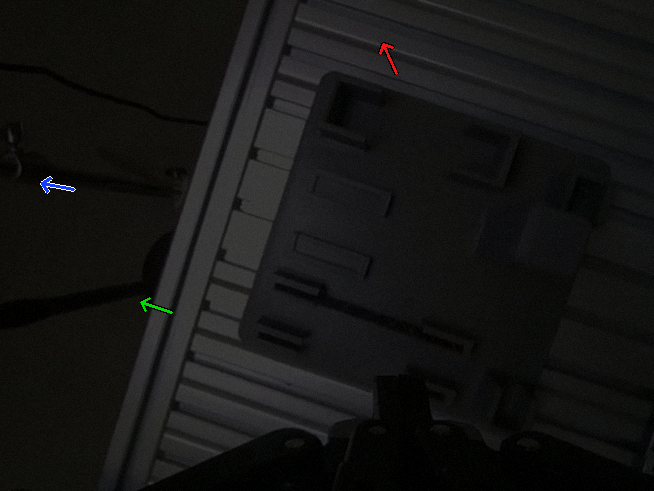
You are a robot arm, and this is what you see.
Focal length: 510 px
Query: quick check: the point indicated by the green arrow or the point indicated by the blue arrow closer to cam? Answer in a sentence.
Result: The point indicated by the blue arrow is closer to the camera.
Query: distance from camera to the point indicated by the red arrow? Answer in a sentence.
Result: It's about 367 millimeters away.
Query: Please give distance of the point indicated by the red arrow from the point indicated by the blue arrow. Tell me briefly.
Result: roughly 366 millimeters
